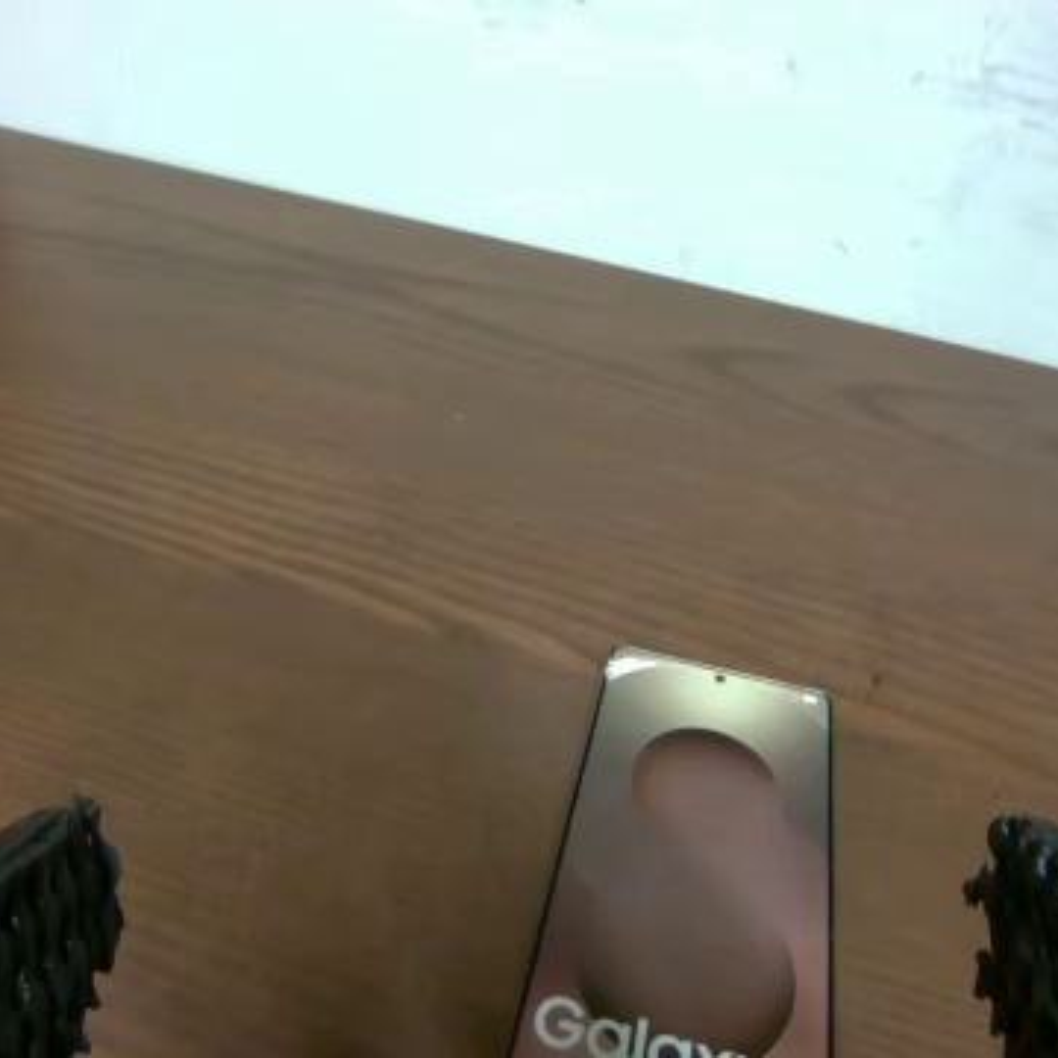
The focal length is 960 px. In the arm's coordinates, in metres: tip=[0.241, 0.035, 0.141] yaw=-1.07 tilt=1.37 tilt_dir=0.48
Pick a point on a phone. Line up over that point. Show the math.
Phone: at (683, 968)
Spot straight below the gripper: below the picture
Error right in the picture ~ 0.053 m
Error up in the picture ~ 0.071 m
Picture right, in the arm's axes = (cos(yaw), sin(yaw)) = (cos(-1.07), sin(-1.07)) = (0.480, -0.877)
Picture up, in the arm's axes = (-sin(yaw), cos(yaw)) = (0.877, 0.480)
Move = error right * picture right + error up * picture up = 0.053 * (0.480, -0.877) + 0.071 * (0.877, 0.480) = (0.088, -0.012) m
New position = tip + move = (0.241, 0.035) + (0.088, -0.012) = (0.329, 0.023) m
Length of the move = sqrt(0.088**2 + (-0.012)**2) = 0.089 m
Lined up already (within 0.02 m)? 0.089 >= 0.02, so no
